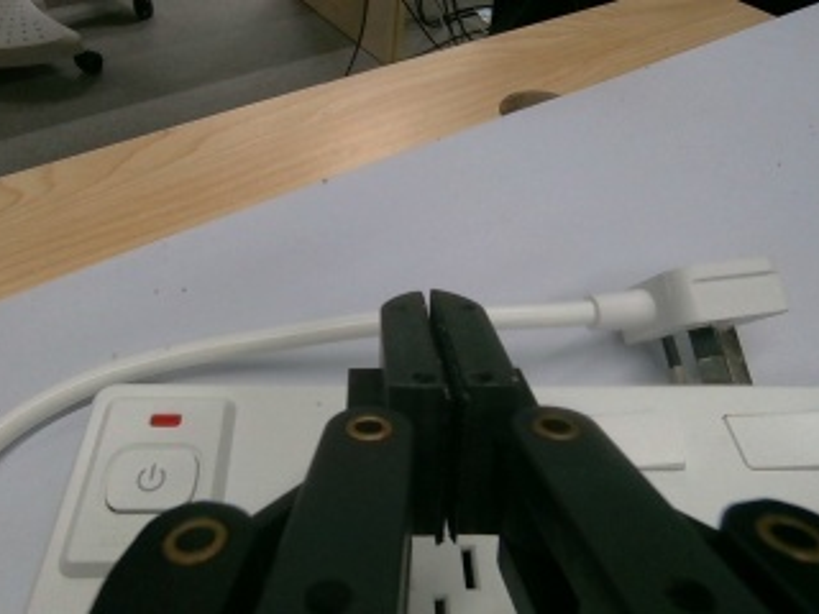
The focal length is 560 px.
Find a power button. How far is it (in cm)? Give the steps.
Position in the image: (152, 469)
Edges: (108, 479), (195, 479)
Apparent span = 195 - 108 = 87 px
Physical span ≈ 1.8 cm
Distance = focal length · physical span / apparent span = 560 · 1.8 / 87 = 11.6 cm
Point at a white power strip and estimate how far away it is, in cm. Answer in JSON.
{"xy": [804, 446], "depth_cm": 12.8}
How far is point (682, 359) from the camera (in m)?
0.16
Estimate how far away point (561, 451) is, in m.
0.07
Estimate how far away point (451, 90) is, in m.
0.31
